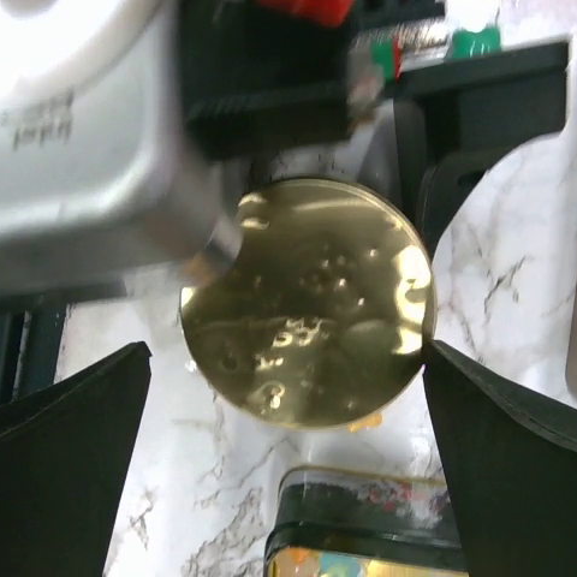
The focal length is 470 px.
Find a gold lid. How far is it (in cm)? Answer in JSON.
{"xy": [305, 335], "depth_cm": 15.0}
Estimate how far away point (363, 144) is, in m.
0.201
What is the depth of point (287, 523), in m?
0.191
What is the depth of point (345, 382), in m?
0.151
